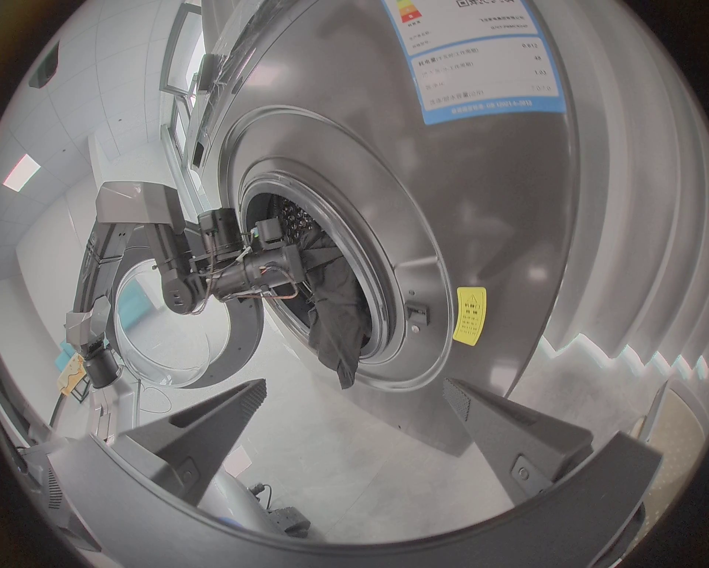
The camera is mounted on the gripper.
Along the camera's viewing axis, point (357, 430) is 46.5 cm out.
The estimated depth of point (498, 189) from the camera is 7.2 cm.
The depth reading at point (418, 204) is 10.5 cm.
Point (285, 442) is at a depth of 46.7 cm.
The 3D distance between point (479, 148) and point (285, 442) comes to 73.7 cm.
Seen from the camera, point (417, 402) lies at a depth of 25.7 cm.
